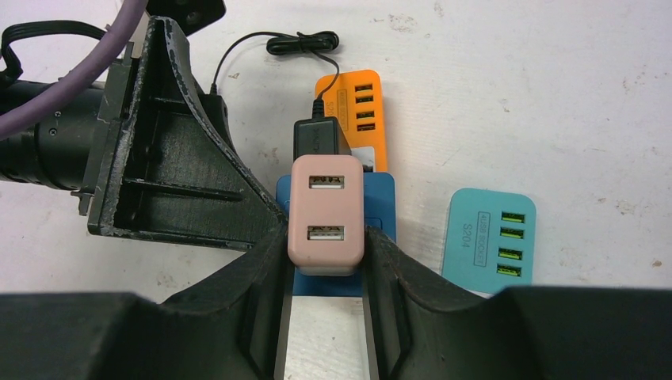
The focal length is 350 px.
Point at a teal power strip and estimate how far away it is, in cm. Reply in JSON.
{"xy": [491, 237], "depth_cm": 20.3}
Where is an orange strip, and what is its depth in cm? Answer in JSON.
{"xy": [357, 103], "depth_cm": 25.5}
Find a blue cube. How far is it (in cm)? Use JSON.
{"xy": [382, 198], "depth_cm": 16.7}
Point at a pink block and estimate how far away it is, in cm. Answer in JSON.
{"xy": [326, 210], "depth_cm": 11.9}
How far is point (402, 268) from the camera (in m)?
0.093
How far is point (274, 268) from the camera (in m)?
0.102
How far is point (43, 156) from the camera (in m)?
0.168
